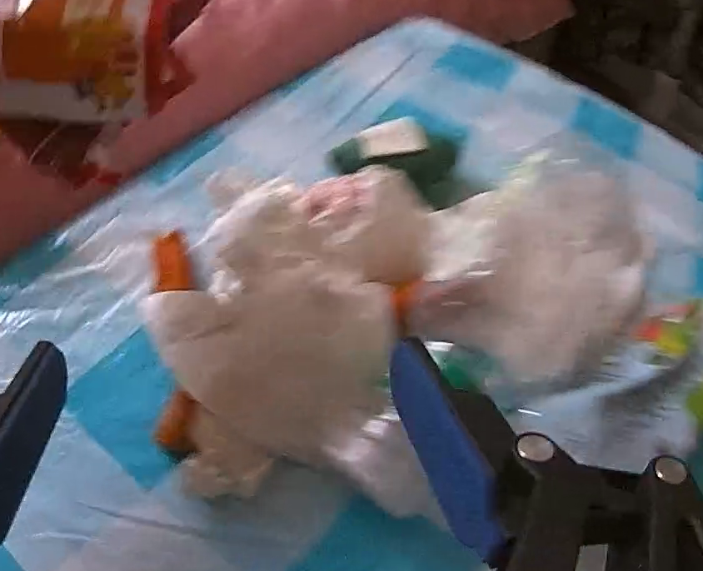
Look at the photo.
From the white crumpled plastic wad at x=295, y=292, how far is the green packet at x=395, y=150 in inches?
Around 4.7 inches, point to point.

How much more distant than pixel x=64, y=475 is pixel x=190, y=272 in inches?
I'd say 1.8 inches.

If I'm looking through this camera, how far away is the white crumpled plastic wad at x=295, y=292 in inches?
Maybe 6.7 inches.

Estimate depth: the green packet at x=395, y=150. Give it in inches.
Roughly 10.1 inches.

